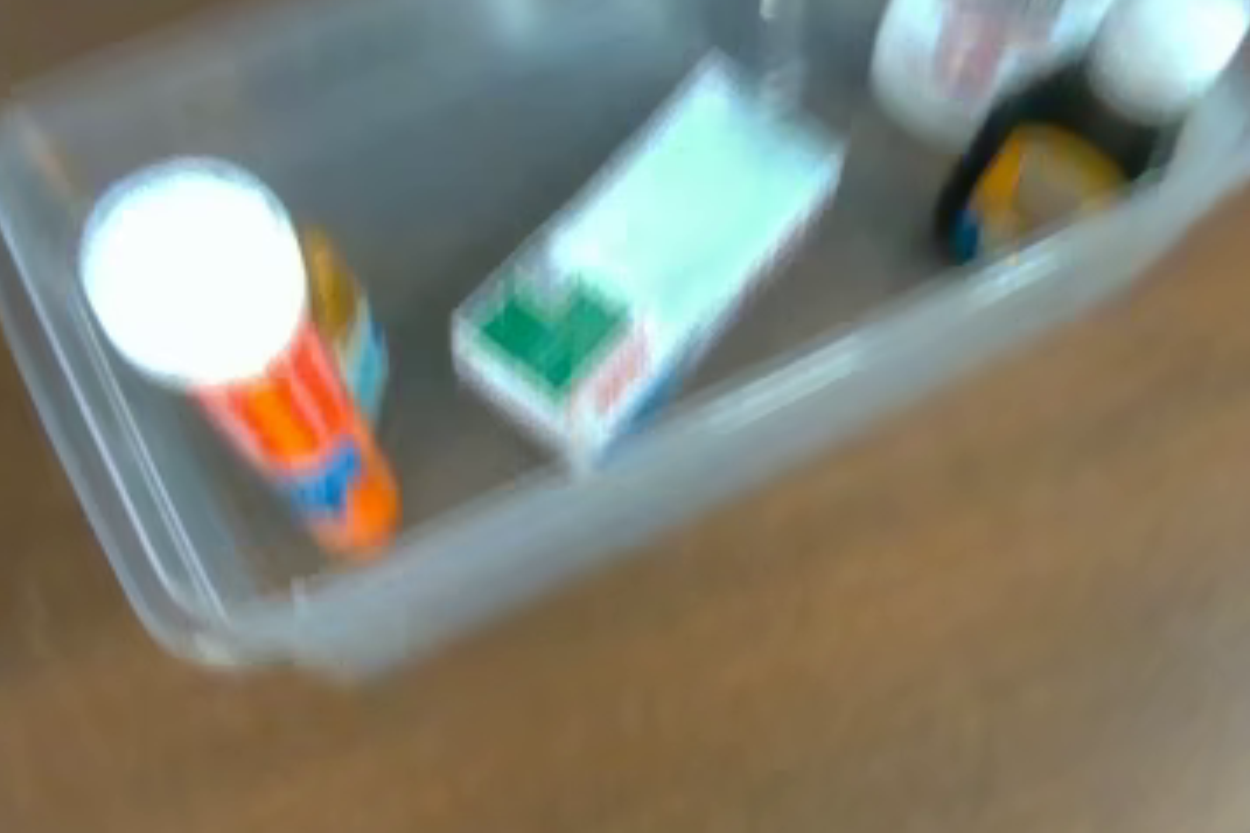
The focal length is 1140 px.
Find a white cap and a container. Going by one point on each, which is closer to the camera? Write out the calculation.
White cap: at (187, 260), depth ~ 19.2 cm
Container: at (439, 82), depth ~ 29.5 cm
Comparison: 19.2 < 29.5
Closer to the camera: white cap
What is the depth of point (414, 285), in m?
0.350
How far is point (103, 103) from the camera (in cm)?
24.3
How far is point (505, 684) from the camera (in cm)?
31.5
